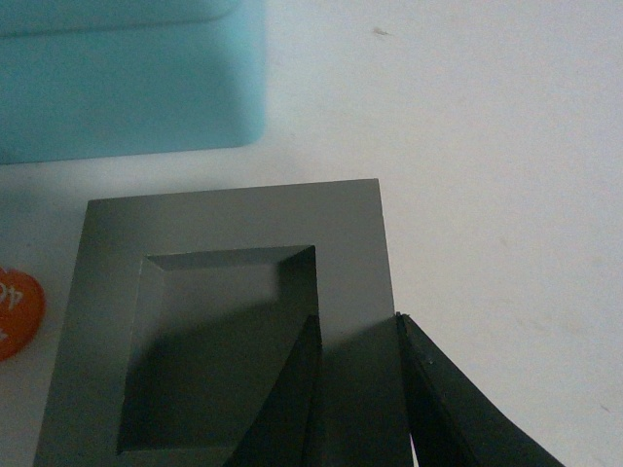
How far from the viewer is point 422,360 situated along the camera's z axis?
0.080 metres

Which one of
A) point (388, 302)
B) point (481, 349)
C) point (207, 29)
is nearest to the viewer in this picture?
point (388, 302)

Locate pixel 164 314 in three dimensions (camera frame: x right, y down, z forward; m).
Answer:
(-0.041, 0.021, 0.108)

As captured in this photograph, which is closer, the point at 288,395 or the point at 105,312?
the point at 288,395

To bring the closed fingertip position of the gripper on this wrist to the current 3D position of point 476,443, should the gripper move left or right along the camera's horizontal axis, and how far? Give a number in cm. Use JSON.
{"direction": "right", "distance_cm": 1.8}

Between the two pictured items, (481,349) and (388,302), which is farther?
(481,349)

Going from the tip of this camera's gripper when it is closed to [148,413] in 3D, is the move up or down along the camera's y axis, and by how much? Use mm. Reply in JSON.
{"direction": "down", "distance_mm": 22}

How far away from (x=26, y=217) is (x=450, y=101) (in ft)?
0.847

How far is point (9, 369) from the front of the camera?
18.8 centimetres

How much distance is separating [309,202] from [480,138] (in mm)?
166

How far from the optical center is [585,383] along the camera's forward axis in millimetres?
174

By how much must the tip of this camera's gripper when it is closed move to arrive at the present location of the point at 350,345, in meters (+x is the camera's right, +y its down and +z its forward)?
(0.001, 0.003, -0.008)

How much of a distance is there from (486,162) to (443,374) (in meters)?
0.178

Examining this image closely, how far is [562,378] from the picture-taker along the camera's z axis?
175 mm

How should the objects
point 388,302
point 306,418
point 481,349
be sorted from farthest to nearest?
point 481,349 → point 388,302 → point 306,418

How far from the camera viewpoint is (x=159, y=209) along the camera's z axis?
108 mm

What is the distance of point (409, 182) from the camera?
0.220 metres

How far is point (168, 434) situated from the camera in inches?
3.82

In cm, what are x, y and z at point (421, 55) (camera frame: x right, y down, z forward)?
(7.3, -12.2, 25.8)

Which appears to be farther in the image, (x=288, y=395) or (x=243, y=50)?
(x=243, y=50)

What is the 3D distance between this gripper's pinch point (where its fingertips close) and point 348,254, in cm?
1.8

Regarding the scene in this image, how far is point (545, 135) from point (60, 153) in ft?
0.872

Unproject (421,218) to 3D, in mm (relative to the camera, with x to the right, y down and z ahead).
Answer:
(59, -11, 211)

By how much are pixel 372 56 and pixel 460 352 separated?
19.5 cm

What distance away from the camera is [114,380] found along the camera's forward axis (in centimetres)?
9.3

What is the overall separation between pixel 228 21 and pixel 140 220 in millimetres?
76

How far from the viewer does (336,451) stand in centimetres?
8.4
